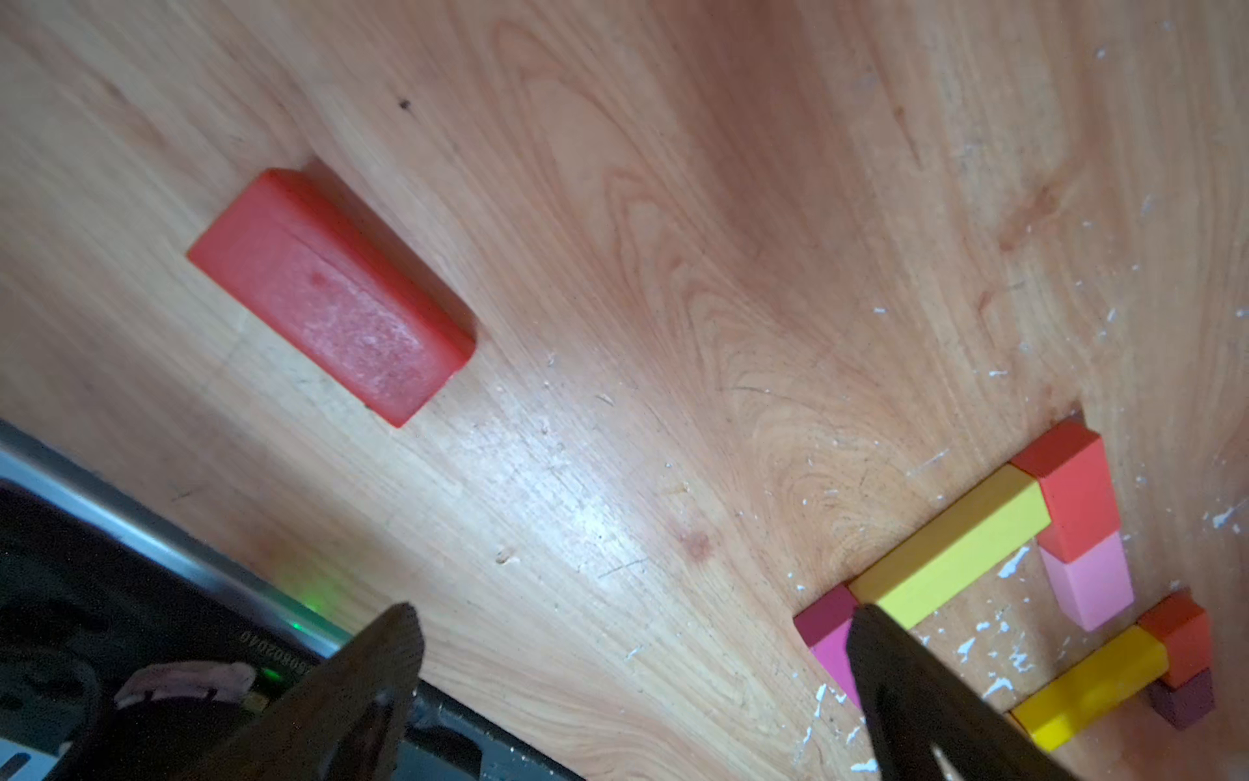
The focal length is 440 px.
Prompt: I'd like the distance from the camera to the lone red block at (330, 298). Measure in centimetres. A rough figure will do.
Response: Around 11cm.

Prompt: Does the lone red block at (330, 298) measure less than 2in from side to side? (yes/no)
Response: Yes.

